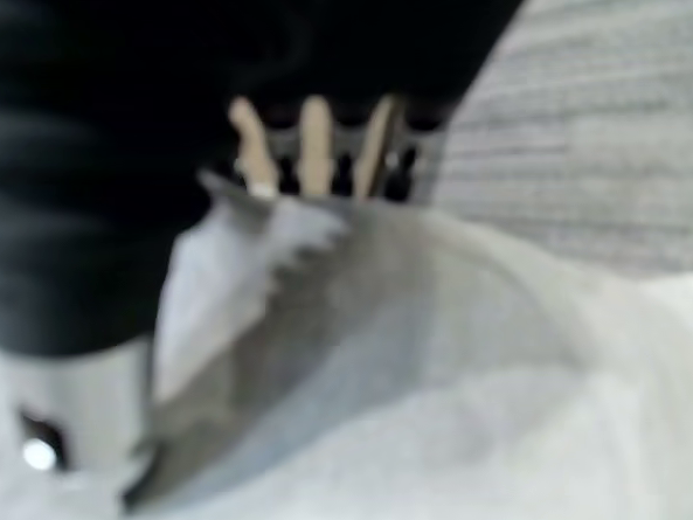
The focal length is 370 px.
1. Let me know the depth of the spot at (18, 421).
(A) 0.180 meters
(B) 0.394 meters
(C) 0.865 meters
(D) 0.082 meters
D
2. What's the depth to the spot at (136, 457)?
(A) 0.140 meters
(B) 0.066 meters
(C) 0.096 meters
C
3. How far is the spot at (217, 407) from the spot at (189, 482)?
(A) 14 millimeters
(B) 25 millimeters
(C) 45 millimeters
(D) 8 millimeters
B
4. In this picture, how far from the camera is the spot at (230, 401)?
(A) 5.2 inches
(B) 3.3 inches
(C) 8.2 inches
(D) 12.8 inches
A
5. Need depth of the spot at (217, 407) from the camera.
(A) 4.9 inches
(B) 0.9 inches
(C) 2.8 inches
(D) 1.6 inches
A
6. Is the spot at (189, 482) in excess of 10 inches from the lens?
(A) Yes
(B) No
B
